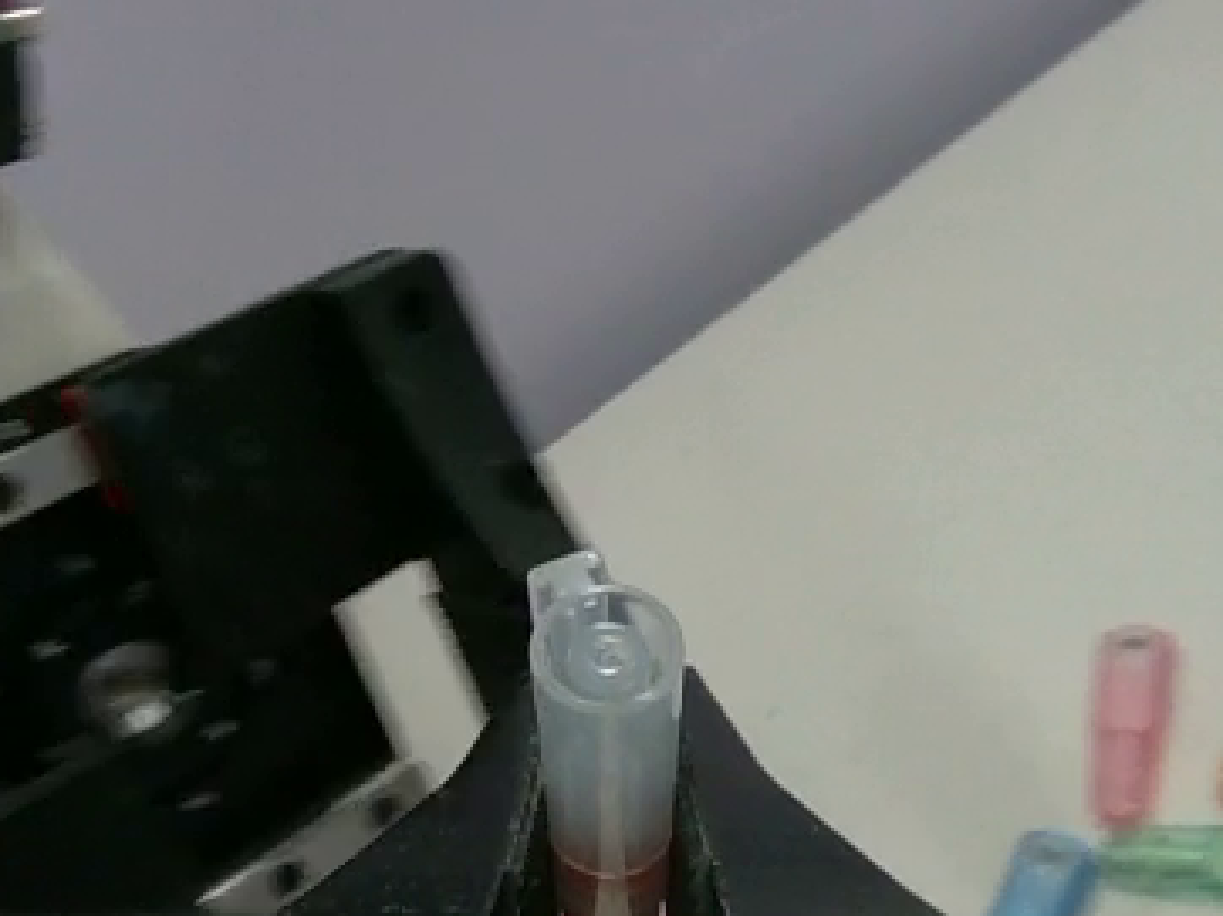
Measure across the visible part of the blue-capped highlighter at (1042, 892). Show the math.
Actual size: about 2.8 cm
Edge pixels: (1003, 876), (1081, 908)
Size in the image = sqrt((1081 - 1003)^2 + (908 - 876)^2) = 84 px
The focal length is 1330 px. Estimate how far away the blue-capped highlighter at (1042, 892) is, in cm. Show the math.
Distance = focal length * actual size / size in the image = 1330 * 2.8 / 84 = 44.3 cm
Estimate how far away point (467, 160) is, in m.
0.733
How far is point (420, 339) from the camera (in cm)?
20.7
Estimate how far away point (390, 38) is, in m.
0.684
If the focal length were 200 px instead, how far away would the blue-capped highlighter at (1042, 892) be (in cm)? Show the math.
Distance = focal length * actual size / size in the image = 200 * 2.8 / 84 = 6.7 cm
